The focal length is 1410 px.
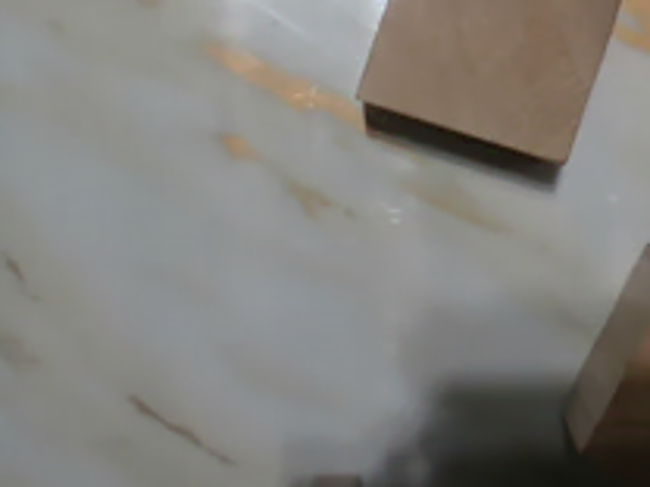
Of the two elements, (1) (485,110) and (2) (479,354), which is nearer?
(1) (485,110)

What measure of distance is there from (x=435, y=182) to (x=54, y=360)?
0.127 meters

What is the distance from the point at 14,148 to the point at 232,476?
119 mm

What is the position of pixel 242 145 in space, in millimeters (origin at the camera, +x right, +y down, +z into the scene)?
(-25, -30, 428)

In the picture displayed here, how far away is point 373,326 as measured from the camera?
43.0 centimetres

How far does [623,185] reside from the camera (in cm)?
42.2

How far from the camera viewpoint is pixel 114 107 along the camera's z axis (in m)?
0.429

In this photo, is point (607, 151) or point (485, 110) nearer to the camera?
point (485, 110)

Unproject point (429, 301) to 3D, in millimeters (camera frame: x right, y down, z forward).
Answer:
(32, 18, 429)

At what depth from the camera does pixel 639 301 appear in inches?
15.38

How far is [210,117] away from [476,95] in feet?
0.322

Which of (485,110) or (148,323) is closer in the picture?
(485,110)

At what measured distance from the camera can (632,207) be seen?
1.386 feet

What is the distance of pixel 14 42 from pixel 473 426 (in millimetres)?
181

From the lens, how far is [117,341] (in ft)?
1.427

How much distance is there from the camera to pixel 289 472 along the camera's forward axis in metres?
0.436

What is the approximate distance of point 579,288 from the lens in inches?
16.76

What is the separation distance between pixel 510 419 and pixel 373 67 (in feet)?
0.417

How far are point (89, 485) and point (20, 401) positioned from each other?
33 millimetres

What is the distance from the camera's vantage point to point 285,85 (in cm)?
42.6

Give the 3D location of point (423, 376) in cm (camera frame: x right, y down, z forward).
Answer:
(3.0, 4.0, 43.1)
